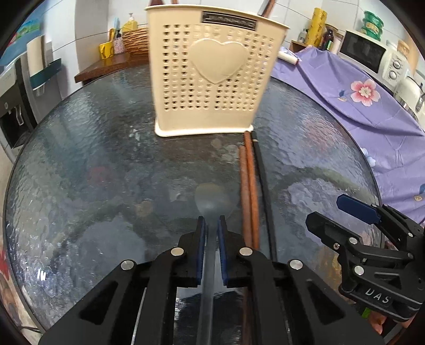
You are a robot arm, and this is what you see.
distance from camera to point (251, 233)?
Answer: 128 millimeters
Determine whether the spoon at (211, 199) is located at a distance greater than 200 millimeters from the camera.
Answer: nope
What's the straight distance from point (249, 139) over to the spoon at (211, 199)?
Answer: 99 millimeters
